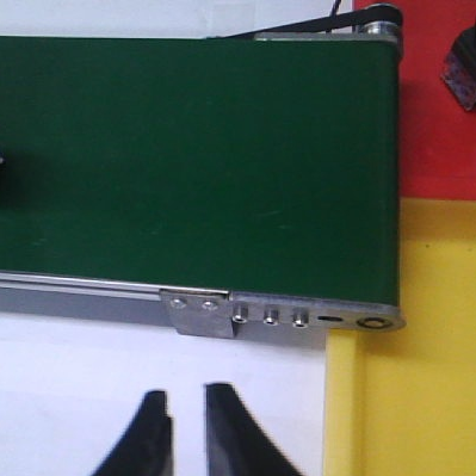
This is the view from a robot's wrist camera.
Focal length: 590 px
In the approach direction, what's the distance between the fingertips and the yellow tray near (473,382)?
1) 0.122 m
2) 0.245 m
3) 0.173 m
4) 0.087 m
3
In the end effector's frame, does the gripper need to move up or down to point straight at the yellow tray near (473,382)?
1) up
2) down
2
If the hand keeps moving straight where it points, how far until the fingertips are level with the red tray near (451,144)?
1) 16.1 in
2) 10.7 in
2
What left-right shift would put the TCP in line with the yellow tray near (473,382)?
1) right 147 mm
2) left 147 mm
1
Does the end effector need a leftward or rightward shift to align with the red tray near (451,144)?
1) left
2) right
2
